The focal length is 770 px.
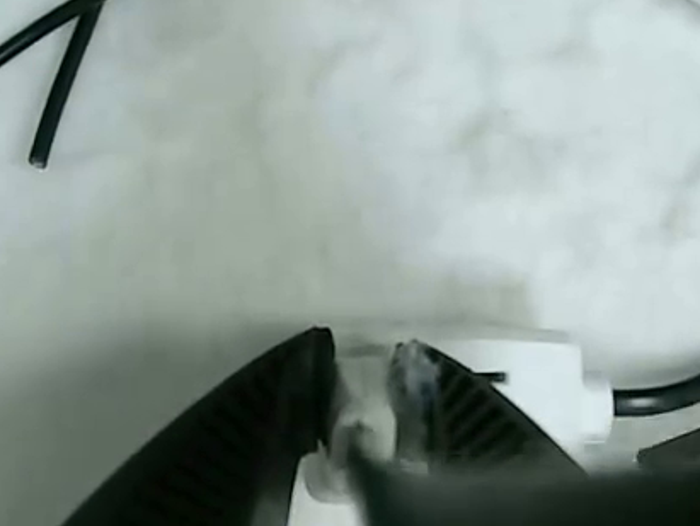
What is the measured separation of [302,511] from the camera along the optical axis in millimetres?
141

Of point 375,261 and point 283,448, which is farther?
point 375,261

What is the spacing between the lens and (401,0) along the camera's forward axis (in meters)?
0.163

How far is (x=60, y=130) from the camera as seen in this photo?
0.492ft

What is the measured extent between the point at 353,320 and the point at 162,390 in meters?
0.038

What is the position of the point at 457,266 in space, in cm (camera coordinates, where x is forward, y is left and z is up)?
(15.5, -2.2, -0.1)

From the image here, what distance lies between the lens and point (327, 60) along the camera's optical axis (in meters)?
0.158

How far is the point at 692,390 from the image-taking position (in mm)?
157

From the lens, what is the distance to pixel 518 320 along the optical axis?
0.156 m

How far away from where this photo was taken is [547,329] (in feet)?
0.514

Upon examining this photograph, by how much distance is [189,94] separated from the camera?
0.503ft

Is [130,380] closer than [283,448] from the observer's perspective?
No

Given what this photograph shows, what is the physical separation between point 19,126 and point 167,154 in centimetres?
2.8

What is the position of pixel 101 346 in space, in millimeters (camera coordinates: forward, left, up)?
(144, 46, -15)

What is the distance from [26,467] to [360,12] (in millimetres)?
108

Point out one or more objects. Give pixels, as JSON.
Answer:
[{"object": "white plug", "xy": [348, 440]}]
